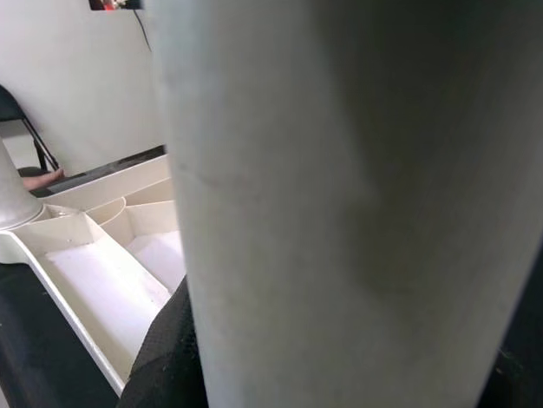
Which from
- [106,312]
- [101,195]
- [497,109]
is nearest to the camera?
[497,109]

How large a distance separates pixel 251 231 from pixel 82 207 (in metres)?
0.32

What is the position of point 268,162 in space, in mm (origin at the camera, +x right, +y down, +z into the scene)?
(0, -5, 46)

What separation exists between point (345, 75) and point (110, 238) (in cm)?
27.5

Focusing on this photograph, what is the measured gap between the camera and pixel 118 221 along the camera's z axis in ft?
0.99

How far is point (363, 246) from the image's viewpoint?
0.155 ft

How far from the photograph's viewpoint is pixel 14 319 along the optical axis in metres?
0.26

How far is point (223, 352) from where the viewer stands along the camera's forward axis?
6.1 centimetres

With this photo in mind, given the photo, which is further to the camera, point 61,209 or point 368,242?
point 61,209

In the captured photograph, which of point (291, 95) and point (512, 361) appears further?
point (512, 361)

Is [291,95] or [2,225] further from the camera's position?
[2,225]

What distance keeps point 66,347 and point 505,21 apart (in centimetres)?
28.3

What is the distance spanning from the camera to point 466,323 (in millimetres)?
55

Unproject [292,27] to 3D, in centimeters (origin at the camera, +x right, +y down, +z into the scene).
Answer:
(0.2, -2.0, 3.9)

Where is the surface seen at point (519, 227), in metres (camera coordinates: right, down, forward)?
(0.036, 0.003, 0.050)

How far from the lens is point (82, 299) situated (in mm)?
245

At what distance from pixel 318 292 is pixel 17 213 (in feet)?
1.08

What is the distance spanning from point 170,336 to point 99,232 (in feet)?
0.83

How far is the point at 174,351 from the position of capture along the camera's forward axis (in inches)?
2.49

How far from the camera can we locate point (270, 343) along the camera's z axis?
2.21 inches

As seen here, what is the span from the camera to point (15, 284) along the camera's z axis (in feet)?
0.94

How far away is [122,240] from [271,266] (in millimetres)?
281

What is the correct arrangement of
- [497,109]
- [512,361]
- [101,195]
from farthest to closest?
1. [101,195]
2. [512,361]
3. [497,109]
